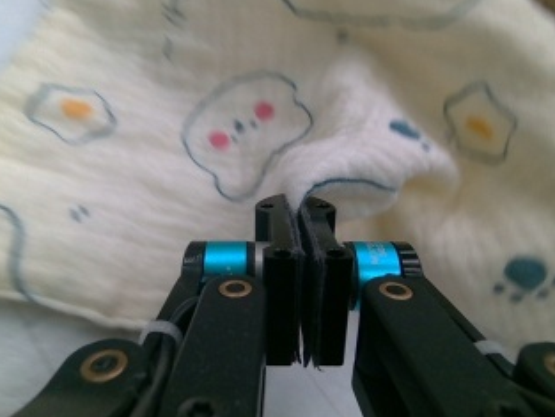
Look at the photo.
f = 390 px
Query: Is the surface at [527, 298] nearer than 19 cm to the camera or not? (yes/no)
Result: yes
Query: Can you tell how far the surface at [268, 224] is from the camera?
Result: 9.1 cm
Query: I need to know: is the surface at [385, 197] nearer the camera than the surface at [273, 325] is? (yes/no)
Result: no
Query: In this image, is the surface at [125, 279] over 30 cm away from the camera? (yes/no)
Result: no
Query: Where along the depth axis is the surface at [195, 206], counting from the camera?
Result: 13.8 cm
